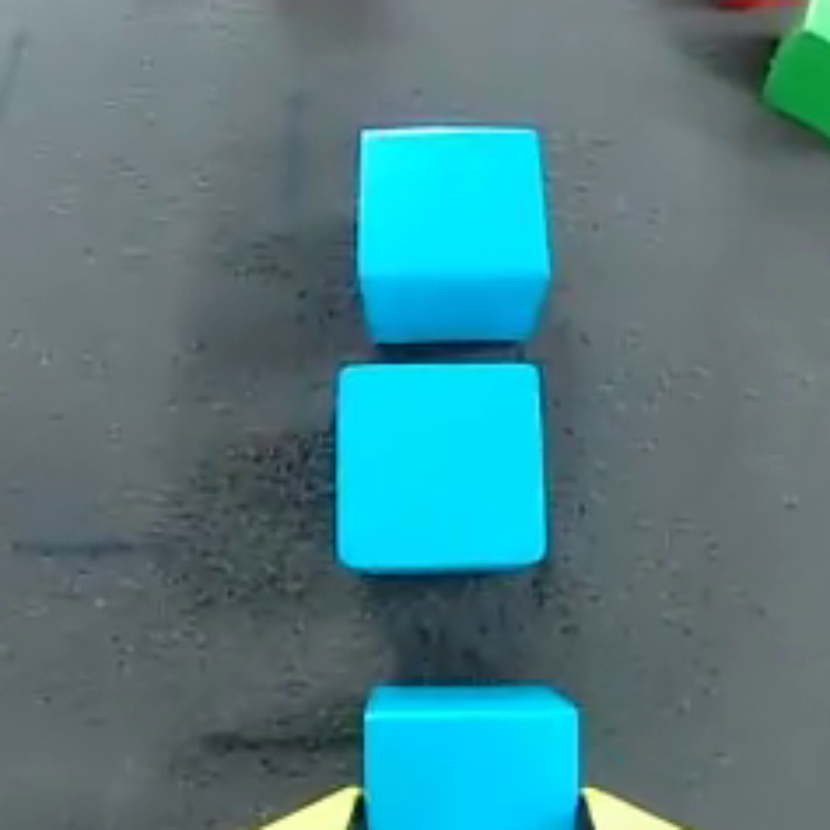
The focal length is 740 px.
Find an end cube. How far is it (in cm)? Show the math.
Location: (471, 793)
Edges: (365, 798), (579, 798)
Size in pixels = 579 - 365 = 214 px
True size: about 3.1 cm
Depth = focal length * true size / size in pixels = 740 * 3.1 / 214 = 10.7 cm
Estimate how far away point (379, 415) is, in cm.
10.7
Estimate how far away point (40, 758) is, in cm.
12.6
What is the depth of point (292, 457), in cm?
13.6
